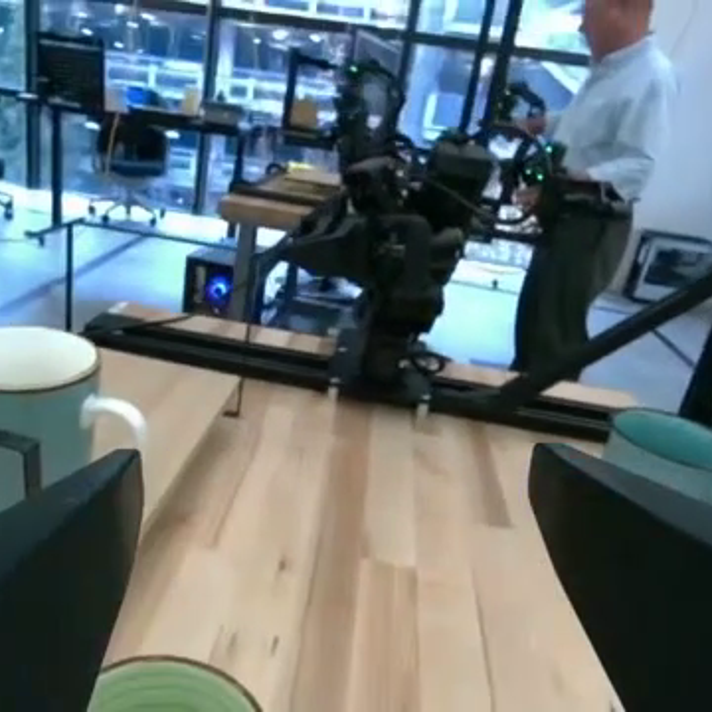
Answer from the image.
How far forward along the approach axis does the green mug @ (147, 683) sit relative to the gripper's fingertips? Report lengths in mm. 101 mm
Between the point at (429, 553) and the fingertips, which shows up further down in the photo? The point at (429, 553)
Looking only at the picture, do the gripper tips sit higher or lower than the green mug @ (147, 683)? Higher
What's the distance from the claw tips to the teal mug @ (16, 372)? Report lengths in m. 0.29 m
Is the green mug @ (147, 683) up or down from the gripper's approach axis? Down
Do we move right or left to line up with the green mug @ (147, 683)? Left
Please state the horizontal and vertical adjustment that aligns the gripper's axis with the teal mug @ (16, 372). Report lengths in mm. 156 mm left; 72 mm down
